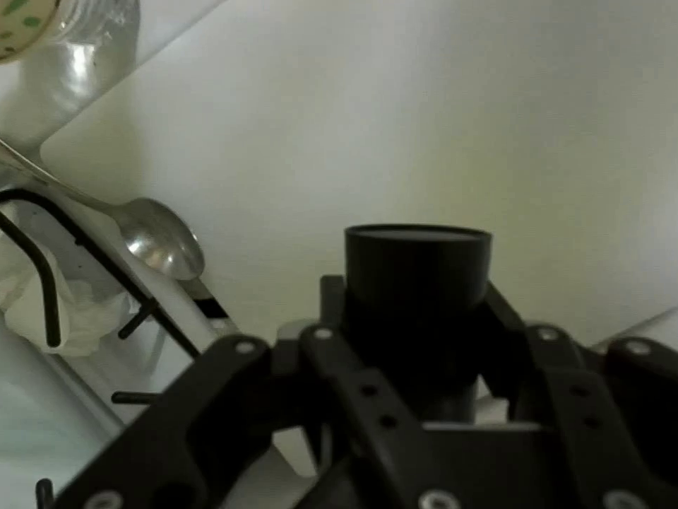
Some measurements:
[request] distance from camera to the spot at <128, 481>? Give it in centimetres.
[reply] Roughly 7.9 centimetres from the viewpoint.
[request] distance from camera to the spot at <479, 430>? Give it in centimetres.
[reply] Roughly 9.9 centimetres from the viewpoint.
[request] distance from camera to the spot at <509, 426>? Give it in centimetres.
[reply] Roughly 10.1 centimetres from the viewpoint.
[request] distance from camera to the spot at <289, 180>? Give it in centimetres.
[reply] Roughly 30.1 centimetres from the viewpoint.
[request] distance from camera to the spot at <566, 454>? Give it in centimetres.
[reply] Roughly 8.1 centimetres from the viewpoint.
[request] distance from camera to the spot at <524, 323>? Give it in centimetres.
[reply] Roughly 13.8 centimetres from the viewpoint.
